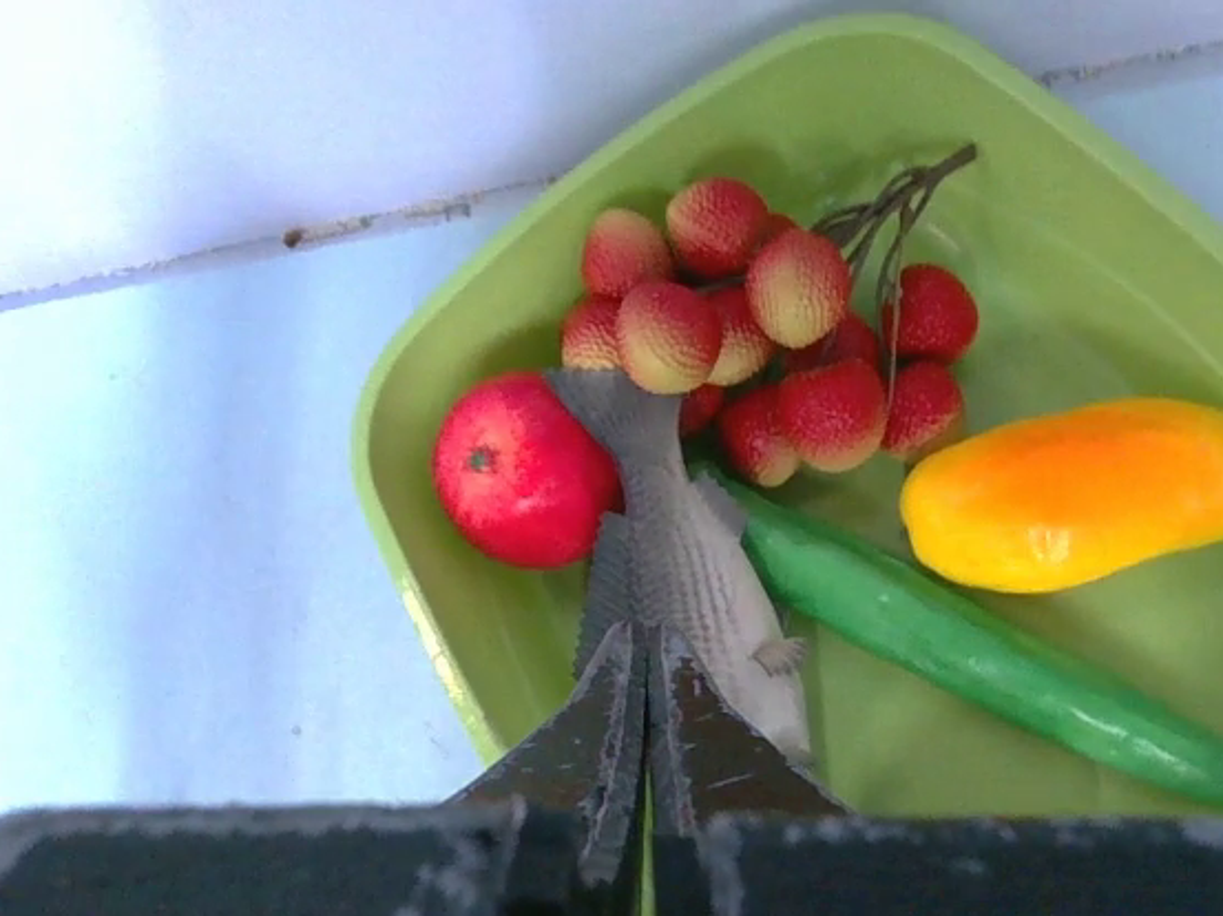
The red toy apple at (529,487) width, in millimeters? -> 74 millimeters
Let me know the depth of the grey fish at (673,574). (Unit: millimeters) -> 329 millimeters
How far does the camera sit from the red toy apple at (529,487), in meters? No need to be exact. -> 0.35 meters
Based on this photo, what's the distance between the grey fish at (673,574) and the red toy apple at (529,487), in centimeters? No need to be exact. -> 6 centimeters
